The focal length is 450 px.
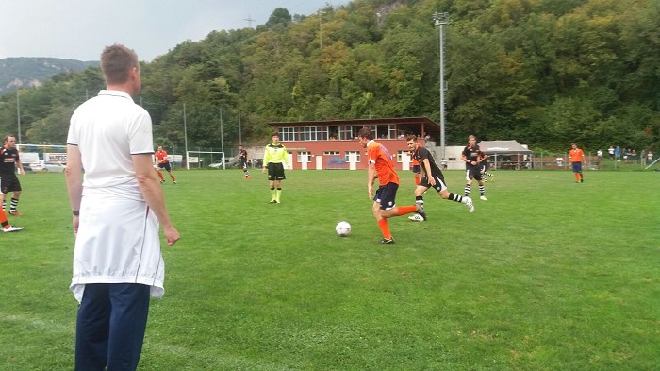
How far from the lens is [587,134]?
5628cm

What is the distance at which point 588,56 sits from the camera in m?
61.8

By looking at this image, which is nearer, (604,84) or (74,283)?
(74,283)

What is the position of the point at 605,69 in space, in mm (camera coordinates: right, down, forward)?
(38139, -16038, 61688)

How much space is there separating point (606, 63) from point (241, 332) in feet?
233

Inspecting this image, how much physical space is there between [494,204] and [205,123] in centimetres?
5742

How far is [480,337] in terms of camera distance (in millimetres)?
3818

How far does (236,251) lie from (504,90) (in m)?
62.9

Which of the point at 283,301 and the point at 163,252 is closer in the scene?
the point at 283,301

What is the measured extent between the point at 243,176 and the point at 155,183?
31.8 metres

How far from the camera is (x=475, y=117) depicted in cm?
6109

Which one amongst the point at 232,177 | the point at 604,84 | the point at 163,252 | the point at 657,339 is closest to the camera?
the point at 657,339

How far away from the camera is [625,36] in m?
59.5

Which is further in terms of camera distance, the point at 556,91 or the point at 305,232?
the point at 556,91

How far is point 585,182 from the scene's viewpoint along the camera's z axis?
23.4 meters

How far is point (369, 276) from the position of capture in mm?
5703

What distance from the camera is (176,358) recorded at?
3.51 m

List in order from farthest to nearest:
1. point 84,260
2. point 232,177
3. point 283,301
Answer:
1. point 232,177
2. point 283,301
3. point 84,260

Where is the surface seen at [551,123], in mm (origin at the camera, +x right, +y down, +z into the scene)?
(28966, -8152, 58438)

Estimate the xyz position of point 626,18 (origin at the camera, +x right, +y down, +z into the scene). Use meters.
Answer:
(39.74, -22.37, 59.78)

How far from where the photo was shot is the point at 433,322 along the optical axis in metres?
4.14

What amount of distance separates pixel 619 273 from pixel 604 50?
67.8 meters

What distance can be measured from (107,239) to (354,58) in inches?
3029
